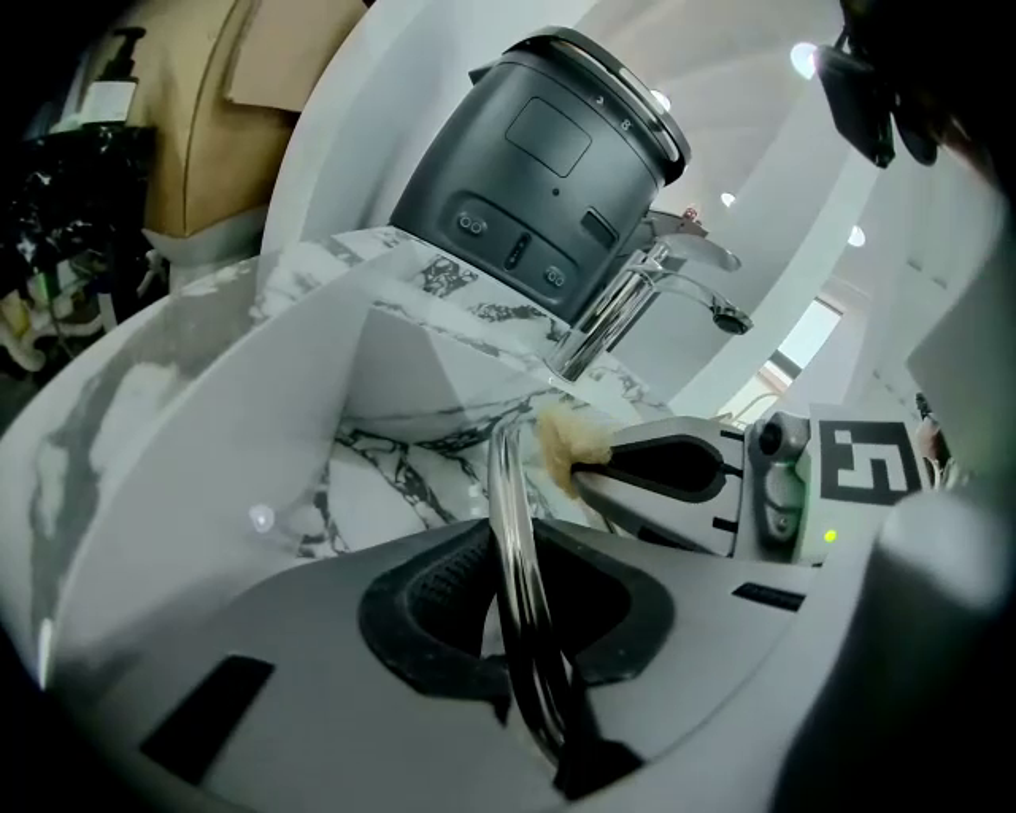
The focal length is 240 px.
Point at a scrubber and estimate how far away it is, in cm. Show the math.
Pixel: (561, 439)
Opposite edges: (536, 422), (591, 463)
Size in pixels = sqrt((591 - 536)^2 + (463 - 422)^2) = 69 px
Actual size ≈ 4.9 cm
Depth = focal length * actual size / size in pixels = 240 * 4.9 / 69 = 17.0 cm
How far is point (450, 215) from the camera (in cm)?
43.0
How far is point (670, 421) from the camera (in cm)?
16.0
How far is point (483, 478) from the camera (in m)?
0.286
